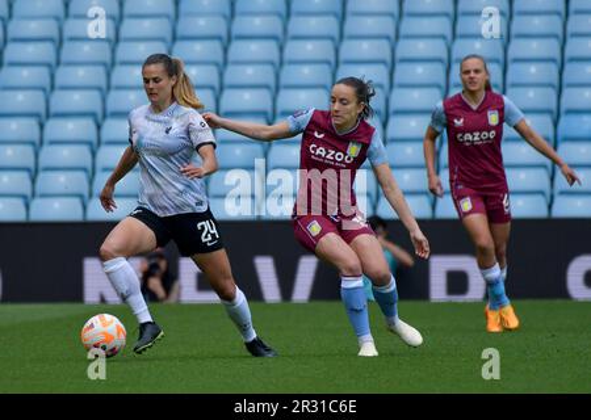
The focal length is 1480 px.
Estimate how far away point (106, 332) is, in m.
9.711
